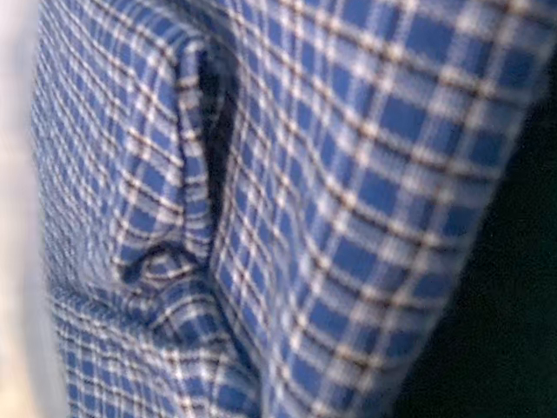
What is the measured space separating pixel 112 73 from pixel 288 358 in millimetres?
54

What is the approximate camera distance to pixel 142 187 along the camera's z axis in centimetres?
9.7

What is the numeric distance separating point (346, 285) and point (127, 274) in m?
0.054

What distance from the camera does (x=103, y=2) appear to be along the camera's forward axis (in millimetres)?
100

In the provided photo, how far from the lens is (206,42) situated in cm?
8.6

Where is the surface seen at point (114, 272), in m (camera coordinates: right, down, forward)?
(-0.032, 0.011, 0.111)

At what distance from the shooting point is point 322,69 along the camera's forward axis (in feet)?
0.226

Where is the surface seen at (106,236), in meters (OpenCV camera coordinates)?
(-0.033, 0.005, 0.109)

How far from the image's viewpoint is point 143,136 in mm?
93

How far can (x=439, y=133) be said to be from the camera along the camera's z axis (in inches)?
2.41

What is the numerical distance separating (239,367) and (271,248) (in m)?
0.019

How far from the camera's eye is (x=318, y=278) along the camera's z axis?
70 millimetres

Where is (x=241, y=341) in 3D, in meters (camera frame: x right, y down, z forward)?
(-0.006, 0.020, 0.094)

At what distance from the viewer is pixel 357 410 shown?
0.072m

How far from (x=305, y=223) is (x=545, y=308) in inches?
1.23

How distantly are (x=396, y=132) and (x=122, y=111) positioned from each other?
0.052m

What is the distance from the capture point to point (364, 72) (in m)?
0.063
